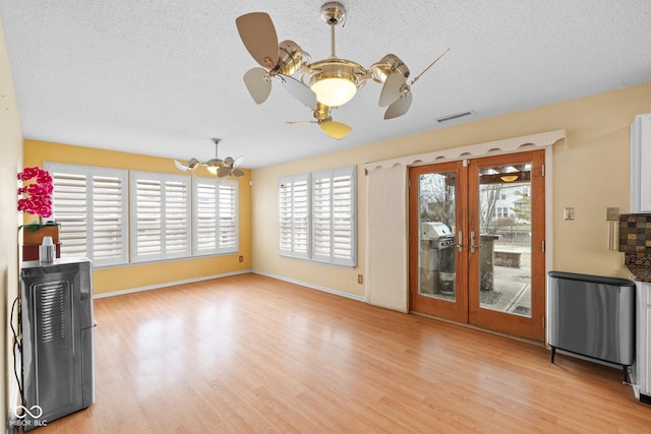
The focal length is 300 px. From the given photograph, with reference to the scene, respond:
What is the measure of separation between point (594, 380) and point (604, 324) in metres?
0.46

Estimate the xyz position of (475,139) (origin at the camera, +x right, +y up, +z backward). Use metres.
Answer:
(1.76, 0.90, -3.47)

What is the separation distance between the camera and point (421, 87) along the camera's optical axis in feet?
8.46

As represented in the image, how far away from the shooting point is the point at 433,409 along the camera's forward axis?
2076 millimetres

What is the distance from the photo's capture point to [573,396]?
221 cm

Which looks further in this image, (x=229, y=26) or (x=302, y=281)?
(x=302, y=281)

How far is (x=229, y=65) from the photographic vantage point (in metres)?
2.19

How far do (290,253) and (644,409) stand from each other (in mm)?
4858

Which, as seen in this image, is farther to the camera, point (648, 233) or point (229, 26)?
point (648, 233)

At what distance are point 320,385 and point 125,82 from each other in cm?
294

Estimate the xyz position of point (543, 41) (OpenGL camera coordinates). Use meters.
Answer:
(1.39, 1.12, -1.89)

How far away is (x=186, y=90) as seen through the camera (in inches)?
103

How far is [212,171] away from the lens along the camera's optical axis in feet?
14.1

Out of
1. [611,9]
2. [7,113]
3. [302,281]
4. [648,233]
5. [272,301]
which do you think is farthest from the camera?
[302,281]

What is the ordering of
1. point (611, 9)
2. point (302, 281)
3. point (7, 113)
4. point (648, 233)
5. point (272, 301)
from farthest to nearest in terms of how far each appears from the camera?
point (302, 281)
point (272, 301)
point (648, 233)
point (7, 113)
point (611, 9)

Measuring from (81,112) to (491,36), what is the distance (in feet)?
12.5

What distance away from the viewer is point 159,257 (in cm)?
540

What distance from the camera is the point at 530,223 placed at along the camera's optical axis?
3.12 meters

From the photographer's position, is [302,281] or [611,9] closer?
[611,9]

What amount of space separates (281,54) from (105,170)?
477cm

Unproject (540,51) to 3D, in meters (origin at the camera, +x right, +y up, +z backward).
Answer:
(1.46, 1.12, -2.01)

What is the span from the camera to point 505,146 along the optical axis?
3.16 m

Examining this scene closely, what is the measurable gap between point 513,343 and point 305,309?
8.28ft
